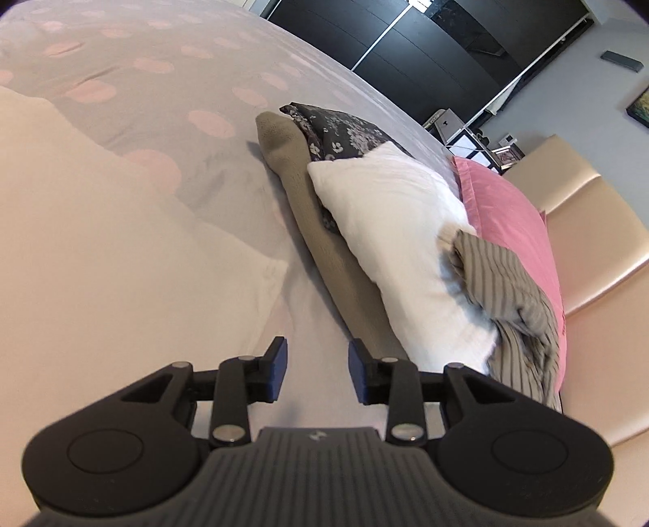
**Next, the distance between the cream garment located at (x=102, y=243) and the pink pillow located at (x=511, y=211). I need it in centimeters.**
93.7 cm.

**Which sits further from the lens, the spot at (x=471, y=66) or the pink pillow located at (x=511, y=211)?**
The spot at (x=471, y=66).

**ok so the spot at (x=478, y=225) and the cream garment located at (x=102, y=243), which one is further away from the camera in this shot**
The spot at (x=478, y=225).

